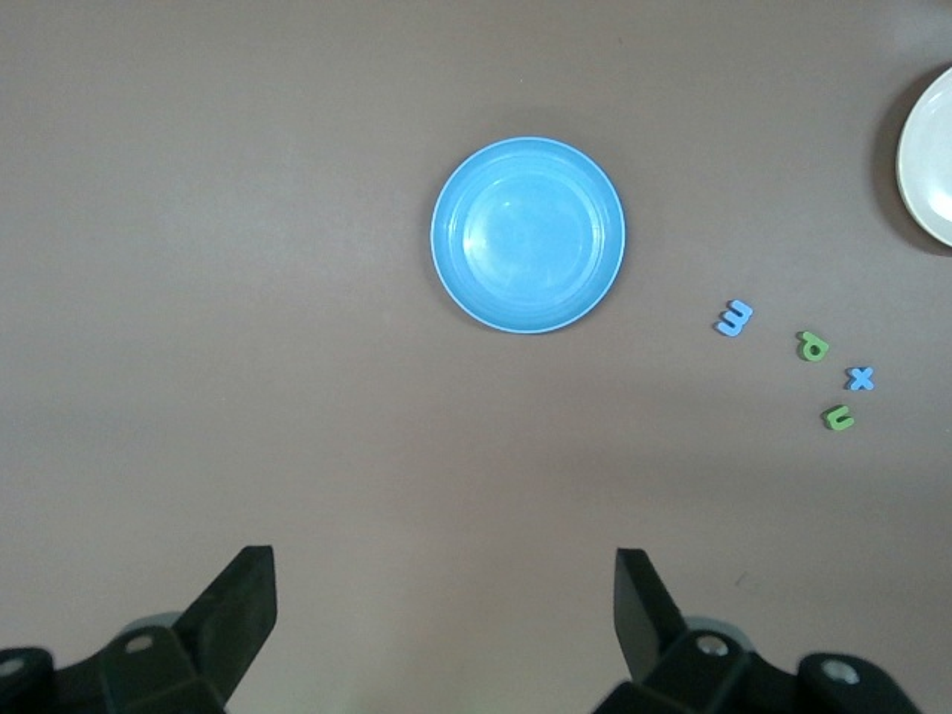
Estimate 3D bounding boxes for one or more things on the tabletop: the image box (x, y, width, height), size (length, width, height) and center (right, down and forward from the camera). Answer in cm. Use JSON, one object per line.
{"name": "blue plate", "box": [431, 137, 194, 196], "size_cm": [19.5, 19.3, 2.1], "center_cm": [5.4, -12.5, 60.7]}

